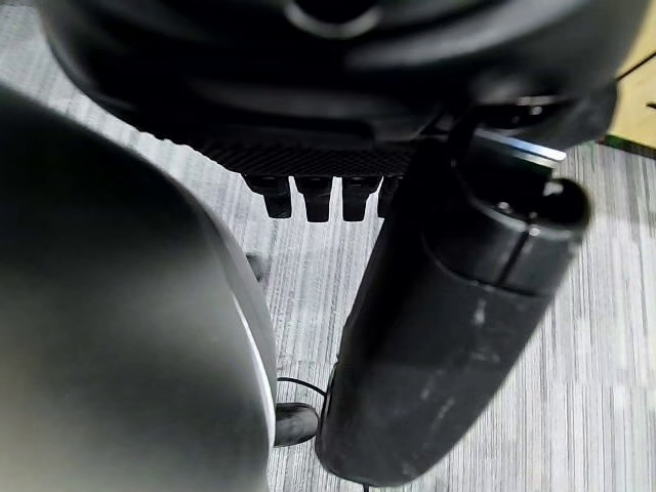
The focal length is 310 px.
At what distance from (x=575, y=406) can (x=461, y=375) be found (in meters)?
0.916

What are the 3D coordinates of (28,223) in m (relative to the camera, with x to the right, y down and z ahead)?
(-0.065, -0.007, 0.064)

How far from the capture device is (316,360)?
23.96 inches

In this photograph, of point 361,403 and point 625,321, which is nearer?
point 361,403

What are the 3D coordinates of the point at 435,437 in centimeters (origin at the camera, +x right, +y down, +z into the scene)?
(2.0, 3.9, 6.8)

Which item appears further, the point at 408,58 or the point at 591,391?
the point at 591,391

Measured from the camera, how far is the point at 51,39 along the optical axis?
0.047 m

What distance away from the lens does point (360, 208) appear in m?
0.164

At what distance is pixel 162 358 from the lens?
0.262 feet

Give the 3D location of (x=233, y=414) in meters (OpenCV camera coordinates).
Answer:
(-0.033, 0.047, 0.094)

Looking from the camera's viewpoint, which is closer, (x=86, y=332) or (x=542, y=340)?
(x=86, y=332)

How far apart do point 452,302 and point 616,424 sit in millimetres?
1028

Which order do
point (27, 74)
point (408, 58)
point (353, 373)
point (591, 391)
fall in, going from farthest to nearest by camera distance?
point (591, 391) > point (27, 74) > point (353, 373) > point (408, 58)

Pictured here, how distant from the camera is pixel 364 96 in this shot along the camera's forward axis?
49 millimetres

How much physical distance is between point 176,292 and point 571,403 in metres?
0.932

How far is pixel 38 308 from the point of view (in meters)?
0.063

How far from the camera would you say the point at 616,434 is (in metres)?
0.744

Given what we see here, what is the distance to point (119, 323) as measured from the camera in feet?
0.242

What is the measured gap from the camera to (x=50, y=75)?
23.55 inches

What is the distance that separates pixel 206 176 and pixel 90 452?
0.644 metres

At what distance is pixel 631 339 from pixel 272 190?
40.85 inches

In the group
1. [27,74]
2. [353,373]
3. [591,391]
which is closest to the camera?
[353,373]

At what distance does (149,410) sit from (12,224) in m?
0.050
